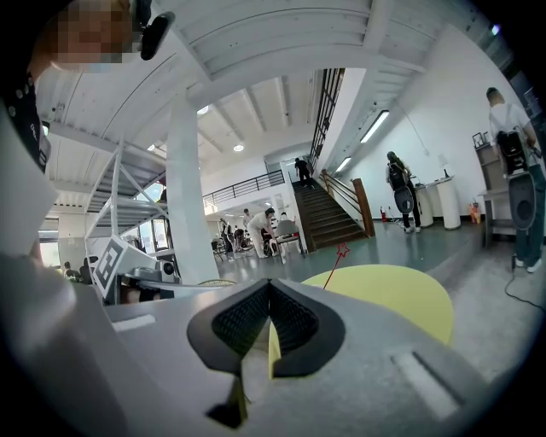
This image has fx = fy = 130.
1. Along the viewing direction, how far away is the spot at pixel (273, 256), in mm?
3061 mm
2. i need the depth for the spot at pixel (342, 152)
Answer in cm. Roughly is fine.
369 cm
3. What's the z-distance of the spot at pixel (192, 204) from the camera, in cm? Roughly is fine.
94 cm
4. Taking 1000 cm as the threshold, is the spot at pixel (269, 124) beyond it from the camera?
Nope
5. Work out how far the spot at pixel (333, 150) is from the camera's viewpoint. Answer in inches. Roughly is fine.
123 in
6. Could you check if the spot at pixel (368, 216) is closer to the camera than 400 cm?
Yep
